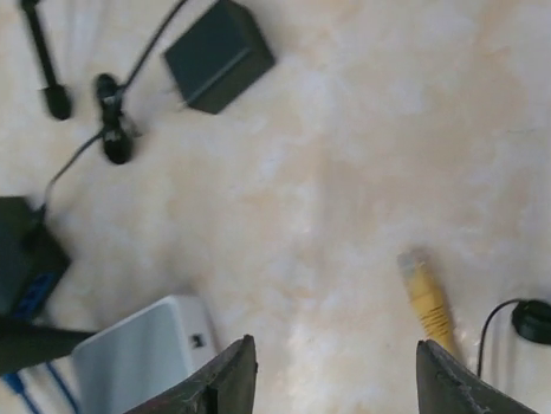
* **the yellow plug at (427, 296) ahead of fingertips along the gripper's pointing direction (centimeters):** 7.0
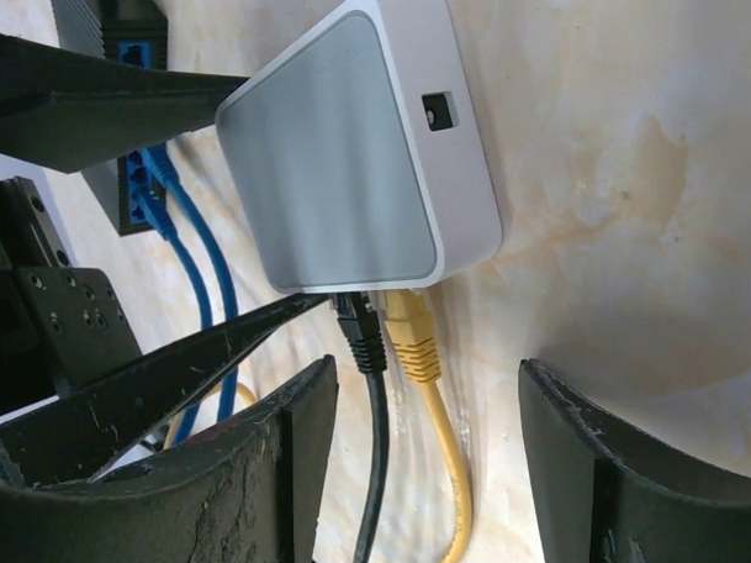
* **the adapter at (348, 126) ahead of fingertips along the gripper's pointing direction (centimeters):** 4.0
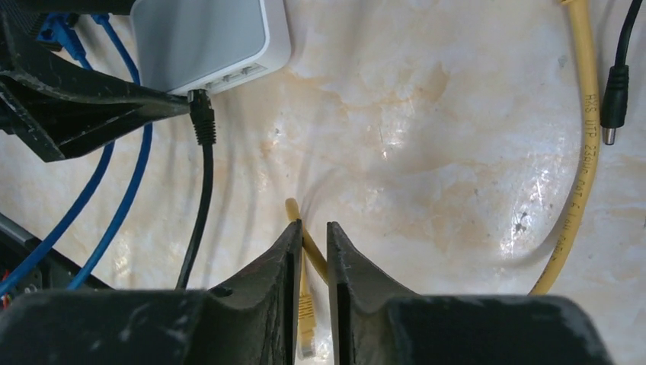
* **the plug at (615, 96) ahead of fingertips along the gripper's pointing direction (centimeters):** 4.1
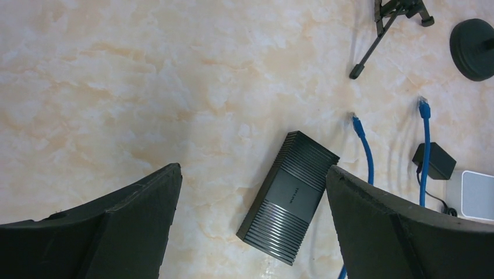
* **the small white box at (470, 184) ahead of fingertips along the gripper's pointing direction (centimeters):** 11.0
